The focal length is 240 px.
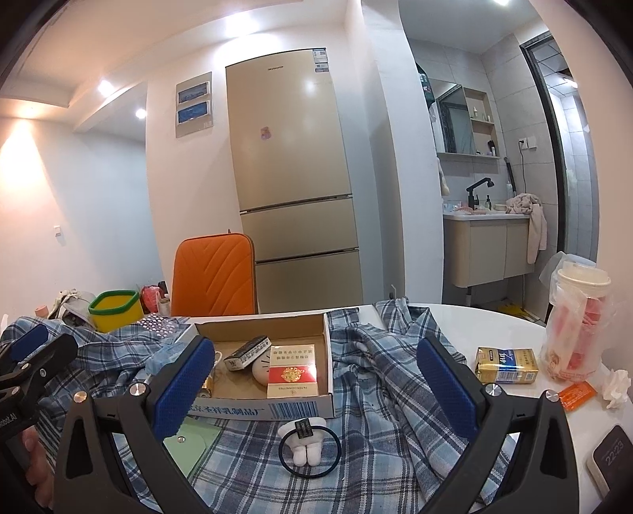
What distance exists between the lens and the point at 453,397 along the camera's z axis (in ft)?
0.215

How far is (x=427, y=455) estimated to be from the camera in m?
0.143

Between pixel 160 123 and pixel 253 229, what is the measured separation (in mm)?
1372

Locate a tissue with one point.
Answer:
[615, 388]

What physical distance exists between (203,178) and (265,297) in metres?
0.996

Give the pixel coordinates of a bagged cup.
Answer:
(578, 316)

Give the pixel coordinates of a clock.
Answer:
(611, 459)

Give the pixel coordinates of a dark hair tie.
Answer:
(307, 447)

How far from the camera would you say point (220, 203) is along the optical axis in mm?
1544

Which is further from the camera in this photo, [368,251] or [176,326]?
[368,251]

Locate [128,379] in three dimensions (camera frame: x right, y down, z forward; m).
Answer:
(-0.296, 0.178, 0.267)

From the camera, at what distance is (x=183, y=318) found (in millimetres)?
515

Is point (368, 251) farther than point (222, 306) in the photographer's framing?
Yes

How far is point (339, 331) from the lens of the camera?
38.7cm

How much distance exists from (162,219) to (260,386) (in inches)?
69.66

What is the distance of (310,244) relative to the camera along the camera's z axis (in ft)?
3.622

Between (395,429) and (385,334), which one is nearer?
(395,429)

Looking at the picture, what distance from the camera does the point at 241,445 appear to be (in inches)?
7.61

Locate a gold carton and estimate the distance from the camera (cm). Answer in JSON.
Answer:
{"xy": [506, 366], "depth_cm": 20.4}

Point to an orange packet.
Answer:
(578, 395)

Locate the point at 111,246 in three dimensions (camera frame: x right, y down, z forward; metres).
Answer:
(-2.523, -0.247, 2.198)

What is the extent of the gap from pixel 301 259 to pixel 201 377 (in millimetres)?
1039

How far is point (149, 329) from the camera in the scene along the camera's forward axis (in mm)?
415
